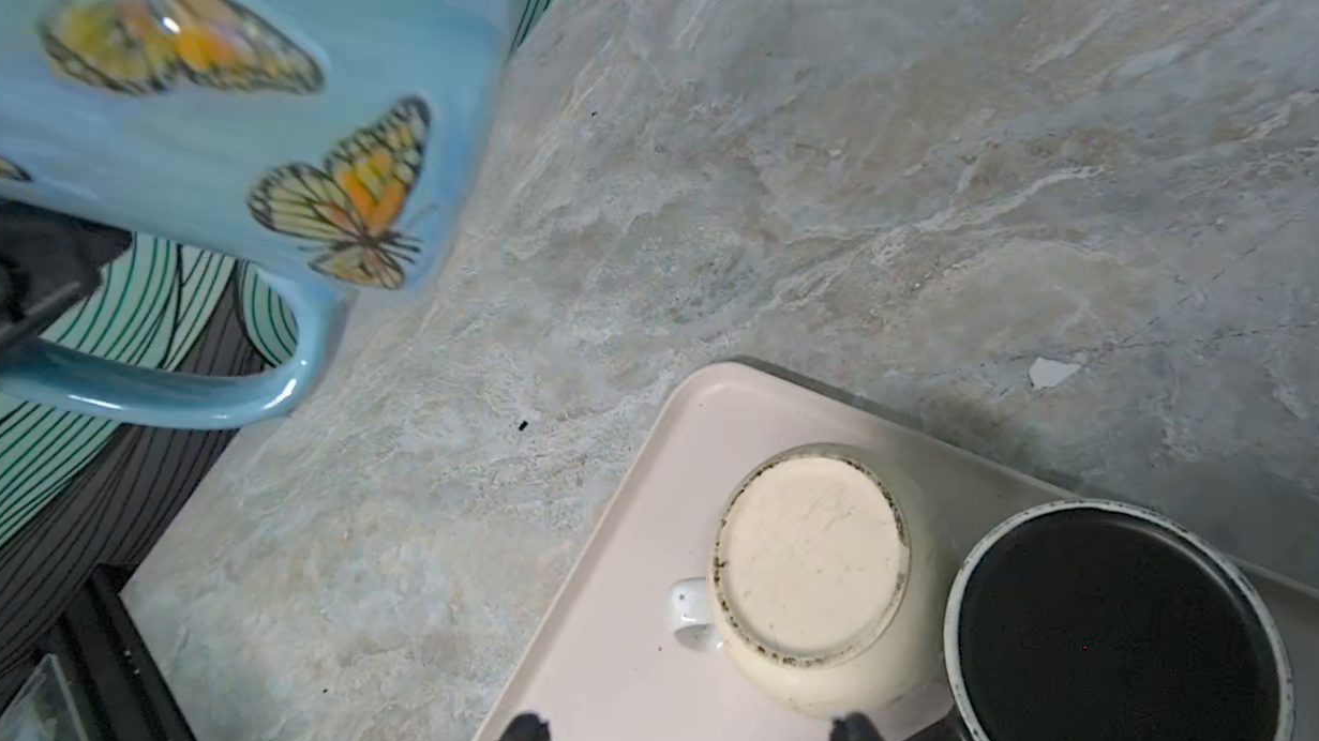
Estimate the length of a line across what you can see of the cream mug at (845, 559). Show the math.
Physical span: about 8.0 cm
Opposite edges: (767, 695), (898, 470)
Span in the image = sqrt((898 - 767)^2 + (695 - 470)^2) = 260 px
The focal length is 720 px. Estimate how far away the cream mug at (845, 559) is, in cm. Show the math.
Depth = focal length * physical span / span in the image = 720 * 8.0 / 260 = 22.2 cm
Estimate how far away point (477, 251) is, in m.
0.576
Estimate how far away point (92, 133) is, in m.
0.116
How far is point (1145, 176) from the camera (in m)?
0.356
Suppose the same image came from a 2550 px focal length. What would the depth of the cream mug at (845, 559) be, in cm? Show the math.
Depth = focal length * physical span / span in the image = 2550 * 8.0 / 260 = 78.5 cm
